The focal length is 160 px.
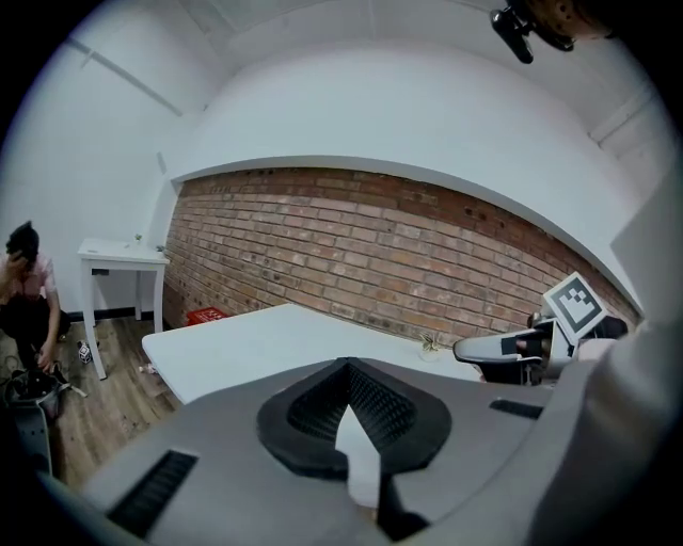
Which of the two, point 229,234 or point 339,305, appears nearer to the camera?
point 339,305

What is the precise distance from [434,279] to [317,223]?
0.588 meters

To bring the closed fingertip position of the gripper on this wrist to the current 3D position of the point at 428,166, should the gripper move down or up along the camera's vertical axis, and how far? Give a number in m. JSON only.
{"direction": "up", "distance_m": 0.472}

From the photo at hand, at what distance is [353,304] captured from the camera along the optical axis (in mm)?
694

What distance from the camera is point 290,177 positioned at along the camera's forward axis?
0.787 m

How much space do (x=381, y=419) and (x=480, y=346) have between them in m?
0.163

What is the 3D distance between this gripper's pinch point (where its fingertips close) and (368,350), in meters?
0.416

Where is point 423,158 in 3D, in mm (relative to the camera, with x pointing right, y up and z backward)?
(309, 461, -515)

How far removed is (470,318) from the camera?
0.587m

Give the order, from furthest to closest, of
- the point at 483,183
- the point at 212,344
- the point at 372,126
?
the point at 372,126
the point at 483,183
the point at 212,344

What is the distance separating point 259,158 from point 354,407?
1.023 metres

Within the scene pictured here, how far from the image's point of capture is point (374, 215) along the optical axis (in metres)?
0.690

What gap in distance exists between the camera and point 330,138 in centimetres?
59.7

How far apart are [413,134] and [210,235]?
1315 mm

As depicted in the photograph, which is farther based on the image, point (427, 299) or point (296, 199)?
point (296, 199)

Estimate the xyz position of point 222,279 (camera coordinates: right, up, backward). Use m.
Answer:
(-0.759, -0.030, -0.862)

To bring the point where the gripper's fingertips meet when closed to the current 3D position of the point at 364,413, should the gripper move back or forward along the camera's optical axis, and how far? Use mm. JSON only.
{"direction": "back", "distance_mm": 28}

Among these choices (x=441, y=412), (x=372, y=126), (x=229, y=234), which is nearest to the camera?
(x=441, y=412)

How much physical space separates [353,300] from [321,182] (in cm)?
60.3

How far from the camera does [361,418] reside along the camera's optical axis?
85 millimetres

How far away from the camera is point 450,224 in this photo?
618 mm

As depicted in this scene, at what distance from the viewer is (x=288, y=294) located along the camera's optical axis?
760 millimetres

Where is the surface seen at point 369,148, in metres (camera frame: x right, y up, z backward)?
(0.104, 0.522, -0.560)

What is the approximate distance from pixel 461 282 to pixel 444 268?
0.325 ft

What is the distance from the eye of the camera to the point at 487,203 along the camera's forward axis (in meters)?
0.576

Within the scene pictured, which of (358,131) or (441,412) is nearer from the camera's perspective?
(441,412)

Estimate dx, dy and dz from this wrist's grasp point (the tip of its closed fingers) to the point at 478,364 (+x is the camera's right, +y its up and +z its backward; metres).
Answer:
(0.152, -0.053, -0.035)
